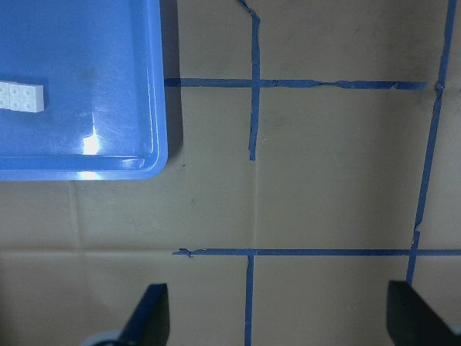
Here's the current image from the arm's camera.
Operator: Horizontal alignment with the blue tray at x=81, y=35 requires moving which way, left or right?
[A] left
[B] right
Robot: A
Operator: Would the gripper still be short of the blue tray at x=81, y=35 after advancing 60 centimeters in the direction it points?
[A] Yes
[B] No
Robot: B
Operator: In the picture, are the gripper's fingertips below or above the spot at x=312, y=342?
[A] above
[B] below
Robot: A
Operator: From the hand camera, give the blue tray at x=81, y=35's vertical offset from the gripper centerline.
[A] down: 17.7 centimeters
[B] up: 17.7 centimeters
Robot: B
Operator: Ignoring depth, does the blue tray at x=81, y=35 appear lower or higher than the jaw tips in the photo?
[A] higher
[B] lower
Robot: A
